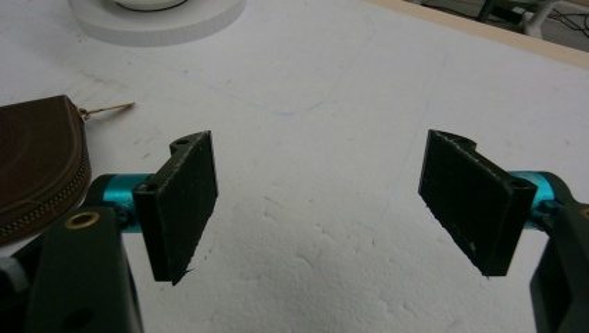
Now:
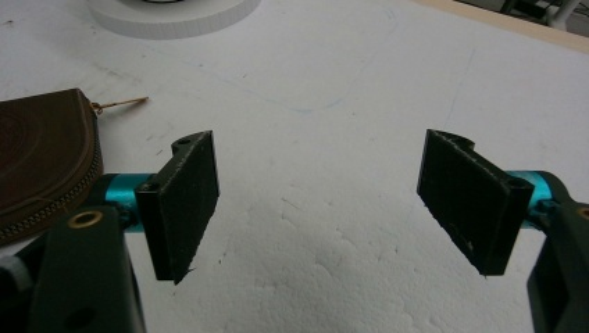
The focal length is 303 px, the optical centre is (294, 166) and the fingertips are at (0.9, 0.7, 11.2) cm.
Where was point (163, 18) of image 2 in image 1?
[148, 26]
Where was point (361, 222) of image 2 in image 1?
[340, 217]
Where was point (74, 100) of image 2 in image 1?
[61, 106]
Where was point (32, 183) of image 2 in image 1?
[21, 187]
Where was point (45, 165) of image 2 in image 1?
[33, 169]
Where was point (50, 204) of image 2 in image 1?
[39, 207]
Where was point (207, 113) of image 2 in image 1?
[193, 117]
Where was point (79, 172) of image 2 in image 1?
[68, 175]
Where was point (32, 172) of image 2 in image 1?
[20, 176]
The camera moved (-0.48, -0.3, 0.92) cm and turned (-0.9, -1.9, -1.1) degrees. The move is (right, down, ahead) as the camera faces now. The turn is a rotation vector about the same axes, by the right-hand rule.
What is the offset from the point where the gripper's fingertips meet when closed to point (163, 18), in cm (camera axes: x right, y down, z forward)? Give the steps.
Same point in image 1: (148, 26)
Lens distortion: small
Without the rotation = (148, 26) rotated by (0.9, 1.9, 1.1) degrees = (162, 20)
Parallax in y = 20 - 18 = 2 px, too small to triangulate
Estimated depth ≈ 25.3 cm
Right of the camera = (x - centre x) * depth / focal length = (163 - 294) * 25.3 / 303 = -10.9 cm
Down from the camera = (y - centre y) * depth / focal length = (18 - 166) * 25.3 / 303 = -12.4 cm
From the fingertips = (right, down, depth) - fingertips = (-10.9, -12.4, 25.3) - (0.9, 0.7, 11.2) = (-11.8, -13.1, 14.1) cm
Would closing now pinch that exact spot? no
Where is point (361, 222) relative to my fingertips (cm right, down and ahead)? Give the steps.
Same point in image 1: (340, 217)
Lens distortion: small
Without the rotation = (340, 217) rotated by (0.9, 1.9, 1.1) degrees = (349, 213)
Parallax in x = 349 - 361 = -12 px
Pixels from centre = 349 - 294 = 55 px
Depth = (focal length * move right - pixels from centre * move ahead) / parallax = (303 * (-0.48) - 55 * 0.92) / (-12) = (-145.44 - 50.6) / (-12) = -196.04 / (-12) = 16.3 cm
Right of the camera = (x - centre x) * depth / focal length = (361 - 294) * 16.3 / 303 = 3.6 cm
Down from the camera = (y - centre y) * depth / focal length = (222 - 166) * 16.3 / 303 = 3.0 cm
From the fingertips = (right, down, depth) - fingertips = (3.6, 3.0, 16.3) - (0.9, 0.7, 11.2) = (2.7, 2.3, 5.1) cm
Would closing now pinch that exact spot? no
